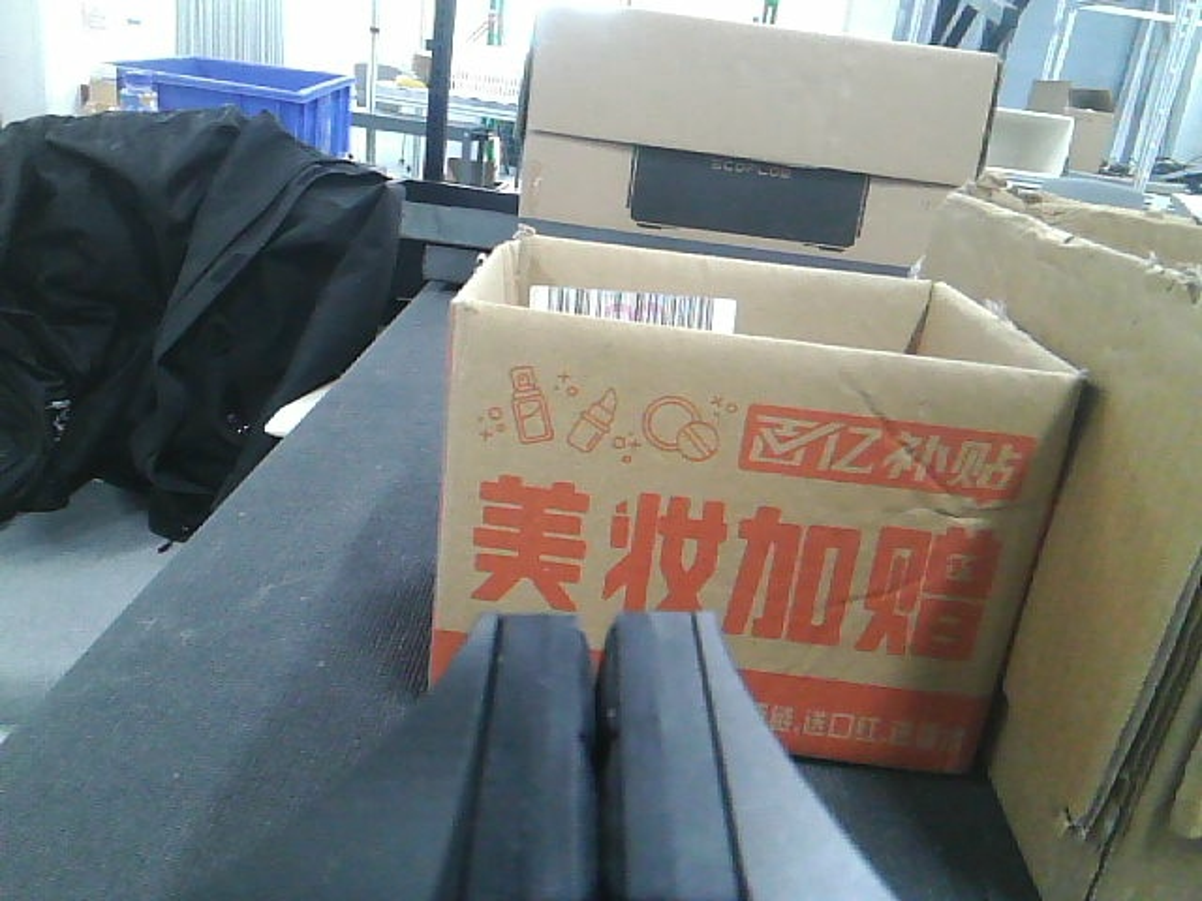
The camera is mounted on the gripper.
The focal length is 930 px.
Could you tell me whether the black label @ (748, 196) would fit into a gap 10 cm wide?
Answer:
yes
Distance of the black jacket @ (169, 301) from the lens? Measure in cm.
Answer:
The black jacket @ (169, 301) sits about 106.1 cm away.
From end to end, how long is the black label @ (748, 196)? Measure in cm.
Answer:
It's 23.0 cm long.
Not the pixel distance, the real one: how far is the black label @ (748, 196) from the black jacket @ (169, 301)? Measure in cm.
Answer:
They're about 65.1 cm apart.
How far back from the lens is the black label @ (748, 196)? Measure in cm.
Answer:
92.6 cm from the camera.
